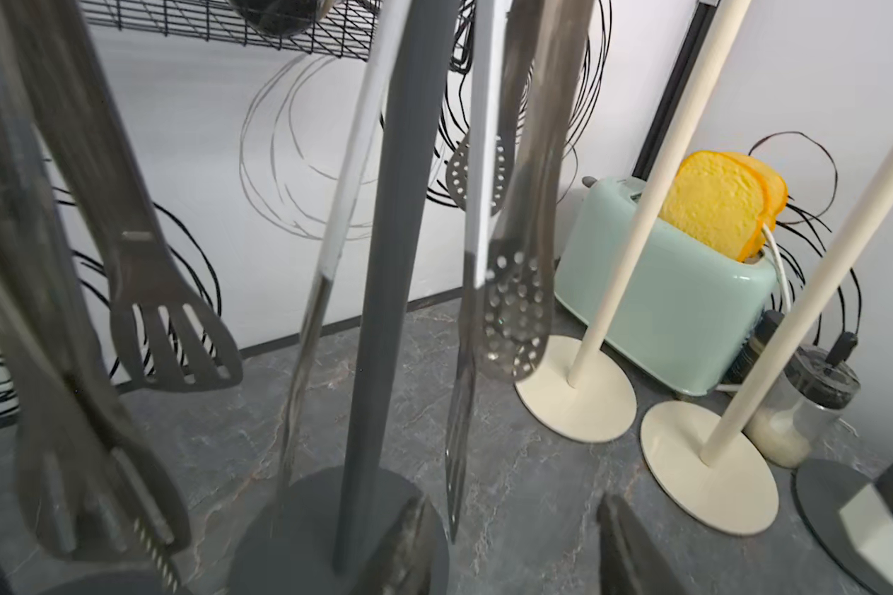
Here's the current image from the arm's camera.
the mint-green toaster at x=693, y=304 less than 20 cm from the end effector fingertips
No
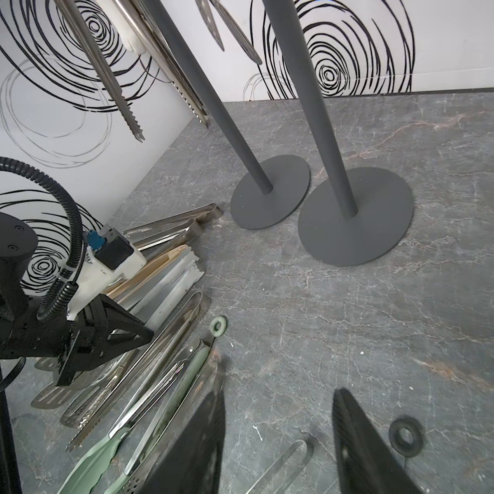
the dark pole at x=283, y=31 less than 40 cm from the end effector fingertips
Yes
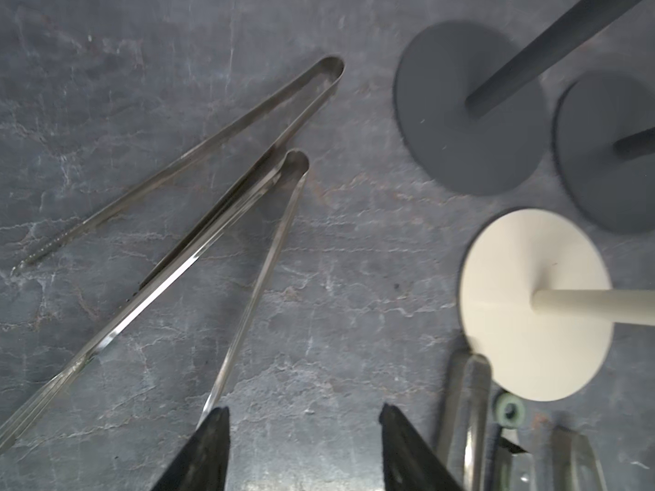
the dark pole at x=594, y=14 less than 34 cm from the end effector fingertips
Yes
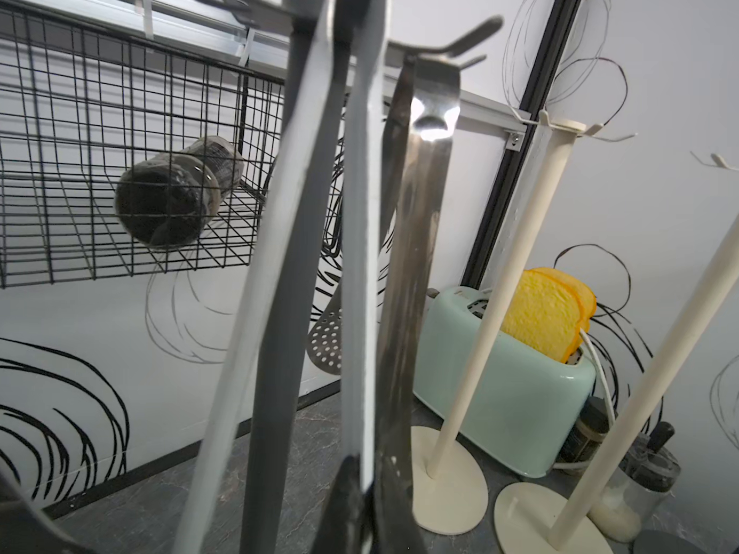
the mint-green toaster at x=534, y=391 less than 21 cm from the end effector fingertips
No
